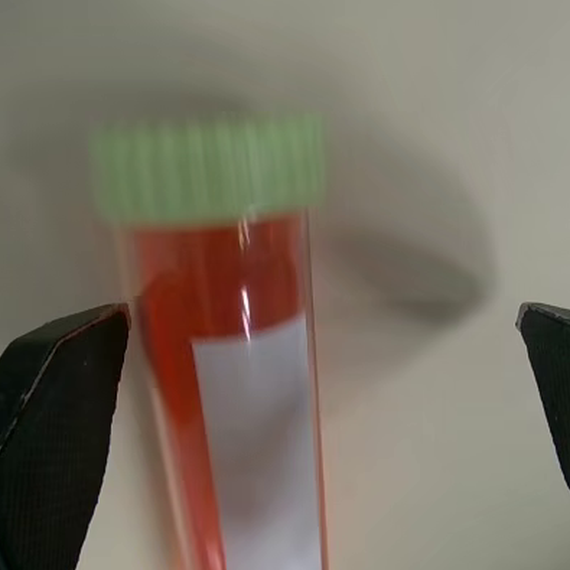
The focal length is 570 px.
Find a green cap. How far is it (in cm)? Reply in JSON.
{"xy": [222, 171], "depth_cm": 7.9}
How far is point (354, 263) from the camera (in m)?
0.118
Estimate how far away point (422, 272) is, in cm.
12.0
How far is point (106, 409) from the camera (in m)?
0.089
